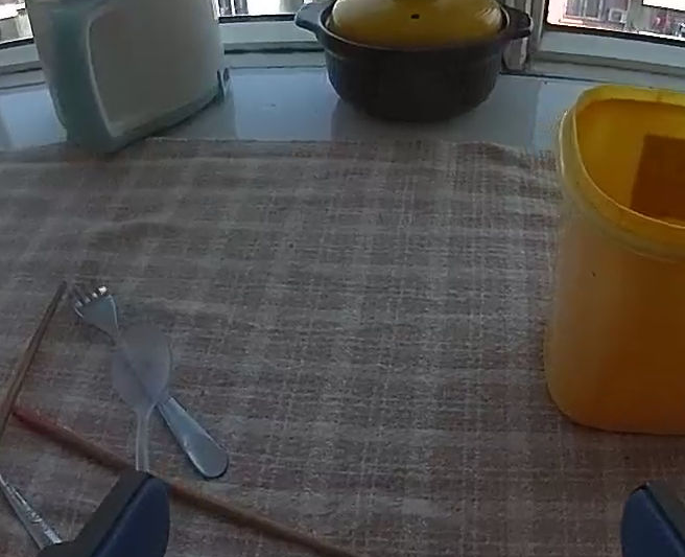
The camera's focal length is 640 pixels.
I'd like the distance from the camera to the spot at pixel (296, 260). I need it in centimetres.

41.2 centimetres.

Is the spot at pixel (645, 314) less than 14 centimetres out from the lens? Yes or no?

No.

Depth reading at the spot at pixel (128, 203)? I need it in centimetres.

46.9 centimetres.

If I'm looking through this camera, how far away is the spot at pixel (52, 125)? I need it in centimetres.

58.4 centimetres.

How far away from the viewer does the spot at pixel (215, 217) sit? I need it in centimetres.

44.8 centimetres.

